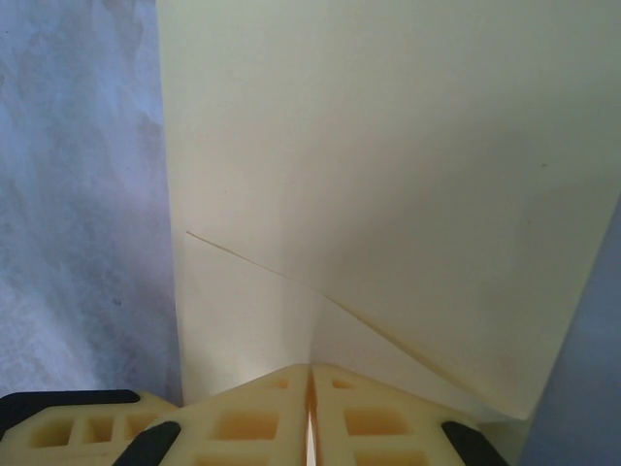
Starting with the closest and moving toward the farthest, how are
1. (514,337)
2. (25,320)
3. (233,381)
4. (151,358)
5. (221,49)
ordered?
1. (514,337)
2. (221,49)
3. (233,381)
4. (151,358)
5. (25,320)

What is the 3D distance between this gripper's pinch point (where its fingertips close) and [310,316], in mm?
18

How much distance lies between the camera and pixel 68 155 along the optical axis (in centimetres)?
13.9

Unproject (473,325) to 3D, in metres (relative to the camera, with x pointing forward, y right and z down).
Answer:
(0.066, 0.029, 0.015)

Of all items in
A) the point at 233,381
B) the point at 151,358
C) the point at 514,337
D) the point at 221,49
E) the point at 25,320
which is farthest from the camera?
the point at 25,320

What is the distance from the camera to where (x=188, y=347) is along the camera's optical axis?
0.401 feet

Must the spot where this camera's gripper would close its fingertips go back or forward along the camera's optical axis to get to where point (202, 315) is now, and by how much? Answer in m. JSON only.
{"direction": "forward", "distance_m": 0.020}

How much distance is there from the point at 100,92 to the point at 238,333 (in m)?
0.09

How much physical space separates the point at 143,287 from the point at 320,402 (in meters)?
0.09

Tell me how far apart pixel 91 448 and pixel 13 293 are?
0.17m

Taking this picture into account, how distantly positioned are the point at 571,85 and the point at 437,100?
0.02 m

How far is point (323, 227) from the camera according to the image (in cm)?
8.0

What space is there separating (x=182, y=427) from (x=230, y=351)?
0.05 meters

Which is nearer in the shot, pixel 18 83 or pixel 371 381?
pixel 371 381

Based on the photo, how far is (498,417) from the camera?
67 mm

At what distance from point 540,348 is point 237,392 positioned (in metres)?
0.06

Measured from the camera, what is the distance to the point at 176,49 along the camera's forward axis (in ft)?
0.30

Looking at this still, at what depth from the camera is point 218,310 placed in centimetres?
10.8

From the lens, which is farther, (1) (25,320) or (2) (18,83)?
(1) (25,320)

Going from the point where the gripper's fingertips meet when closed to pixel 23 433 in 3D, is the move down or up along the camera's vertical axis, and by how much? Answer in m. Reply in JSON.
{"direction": "down", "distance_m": 0.019}

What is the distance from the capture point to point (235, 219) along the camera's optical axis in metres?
0.10

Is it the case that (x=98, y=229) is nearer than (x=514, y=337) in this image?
No

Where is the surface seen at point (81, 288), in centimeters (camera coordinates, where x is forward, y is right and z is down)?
(16.1, -9.7, 2.2)

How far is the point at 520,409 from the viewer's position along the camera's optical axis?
0.07 m

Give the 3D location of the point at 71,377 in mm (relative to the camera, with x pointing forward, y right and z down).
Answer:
(196, -125, 73)

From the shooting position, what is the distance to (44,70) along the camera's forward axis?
0.14m

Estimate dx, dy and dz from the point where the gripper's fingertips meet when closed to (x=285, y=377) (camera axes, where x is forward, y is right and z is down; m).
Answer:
(-0.012, -0.006, -0.005)
